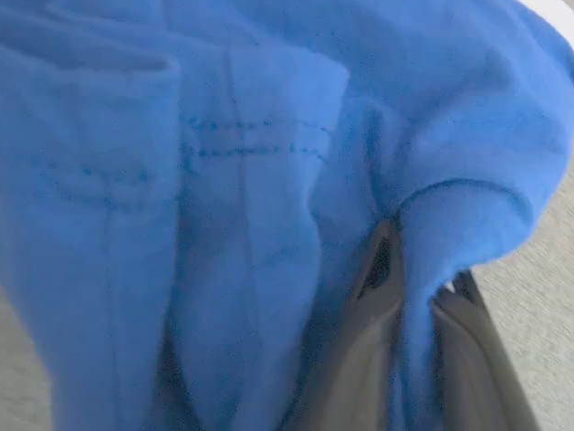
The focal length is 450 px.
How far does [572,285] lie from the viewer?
0.19 meters

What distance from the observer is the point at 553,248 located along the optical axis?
7.23 inches

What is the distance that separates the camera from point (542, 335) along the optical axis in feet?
0.59

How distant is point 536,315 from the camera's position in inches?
7.08

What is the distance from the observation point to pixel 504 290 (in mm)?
176
